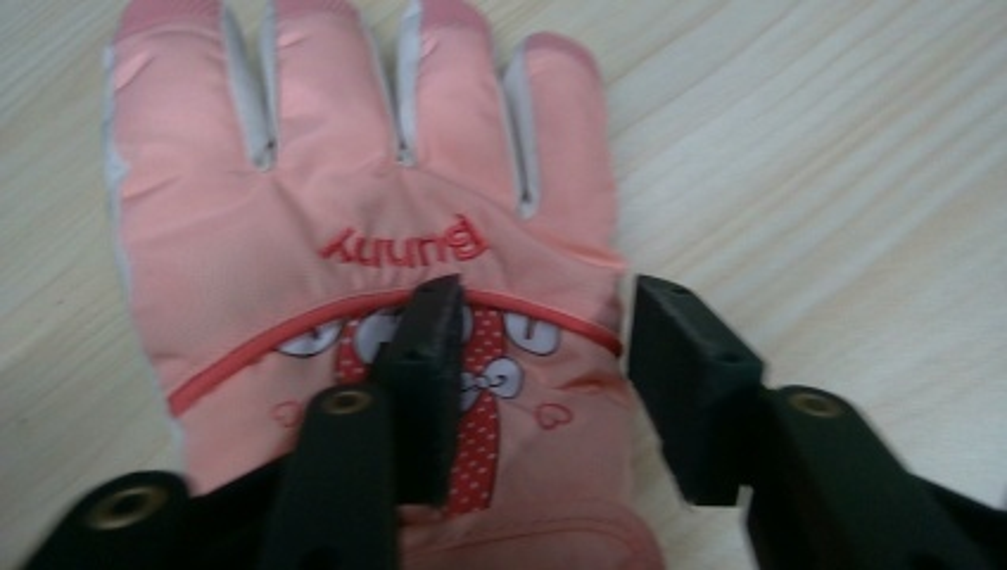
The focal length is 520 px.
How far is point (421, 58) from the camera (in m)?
0.121
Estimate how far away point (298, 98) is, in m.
0.106
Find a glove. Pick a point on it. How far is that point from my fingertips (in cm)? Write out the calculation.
Where the fingertips would meet: at (550, 314), depth ≈ 11.2 cm
Glove: at (305, 198), depth ≈ 10.0 cm
Forward = object depth - fingertip depth = 10.0 - 11.2 = -1.2 cm
Right of the fingertips ≈ -4.9 cm
Down from the fingertips ≈ -2.3 cm
Total distance = √(forward² + right² + down²) = √((-1.2)² + (-4.9)² + (-2.3)²) = 5.5 cm
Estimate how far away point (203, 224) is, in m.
0.096
